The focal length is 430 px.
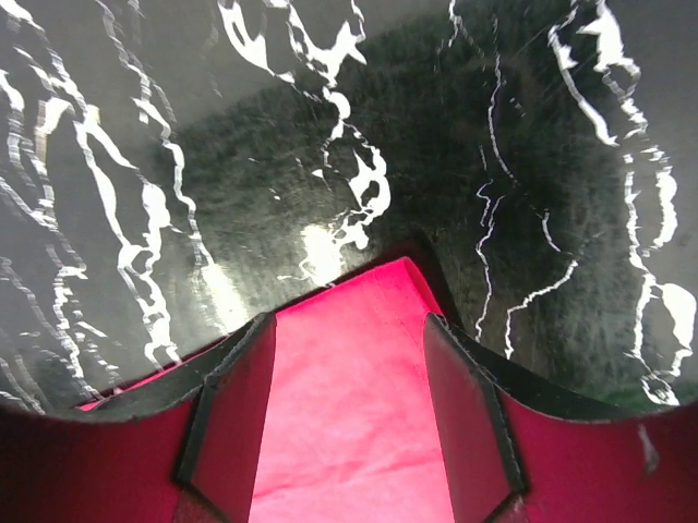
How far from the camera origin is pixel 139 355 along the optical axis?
0.802 ft

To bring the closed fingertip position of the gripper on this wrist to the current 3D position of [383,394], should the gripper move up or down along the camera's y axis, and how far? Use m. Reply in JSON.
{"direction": "down", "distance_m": 0.043}

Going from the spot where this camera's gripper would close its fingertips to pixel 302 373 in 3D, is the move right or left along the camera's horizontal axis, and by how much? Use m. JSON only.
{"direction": "left", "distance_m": 0.024}

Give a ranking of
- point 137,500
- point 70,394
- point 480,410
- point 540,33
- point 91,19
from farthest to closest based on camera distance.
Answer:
1. point 70,394
2. point 91,19
3. point 540,33
4. point 480,410
5. point 137,500

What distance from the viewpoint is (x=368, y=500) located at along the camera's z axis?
0.770 feet

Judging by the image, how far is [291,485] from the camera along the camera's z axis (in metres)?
0.248

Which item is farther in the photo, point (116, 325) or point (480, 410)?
point (116, 325)

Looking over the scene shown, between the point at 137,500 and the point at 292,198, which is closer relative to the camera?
the point at 137,500

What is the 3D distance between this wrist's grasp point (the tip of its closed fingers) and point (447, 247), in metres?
0.054

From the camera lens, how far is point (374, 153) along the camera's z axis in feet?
0.549

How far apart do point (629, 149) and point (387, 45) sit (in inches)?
3.60

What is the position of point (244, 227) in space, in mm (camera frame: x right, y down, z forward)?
(-50, -18, 195)

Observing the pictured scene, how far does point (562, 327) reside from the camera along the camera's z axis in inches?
6.79

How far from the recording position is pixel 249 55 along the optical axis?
166mm

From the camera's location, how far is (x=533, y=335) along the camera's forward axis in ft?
0.580

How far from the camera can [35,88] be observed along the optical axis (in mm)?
198

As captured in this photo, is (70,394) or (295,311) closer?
(295,311)

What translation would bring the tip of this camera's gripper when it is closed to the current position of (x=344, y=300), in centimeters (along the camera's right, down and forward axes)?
(-0.2, -0.4, 4.4)

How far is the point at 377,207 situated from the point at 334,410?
0.109 meters

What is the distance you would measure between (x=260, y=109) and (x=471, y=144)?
0.085 m

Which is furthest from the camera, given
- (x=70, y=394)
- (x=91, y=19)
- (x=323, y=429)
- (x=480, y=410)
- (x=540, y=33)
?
(x=70, y=394)

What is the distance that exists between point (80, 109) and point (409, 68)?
15.3 centimetres

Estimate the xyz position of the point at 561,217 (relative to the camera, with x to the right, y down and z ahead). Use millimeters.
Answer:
(77, -18, 158)

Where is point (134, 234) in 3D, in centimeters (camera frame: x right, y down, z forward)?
(-11.0, -1.6, 21.4)

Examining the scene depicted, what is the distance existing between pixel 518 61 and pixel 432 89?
0.098 feet

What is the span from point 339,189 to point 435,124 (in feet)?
0.149

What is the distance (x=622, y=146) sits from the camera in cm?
14.4
